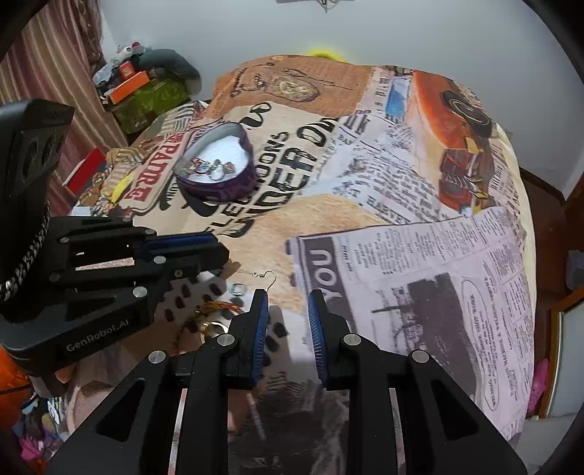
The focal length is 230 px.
Please report the distance between the lens and the spot at pixel (367, 247).
=> 17.5 cm.
Please report the distance between the lens and the spot at pixel (340, 223).
=> 18.2 cm.
Please report the distance between the lens and the spot at pixel (241, 113).
=> 37.3 cm.
Please report the distance between the lens and the spot at pixel (217, 156).
=> 24.8 cm.
Please report the distance between the lens and the spot at pixel (427, 248).
=> 18.1 cm.
Please report the distance between the lens and the spot at pixel (226, 161).
=> 24.1 cm.
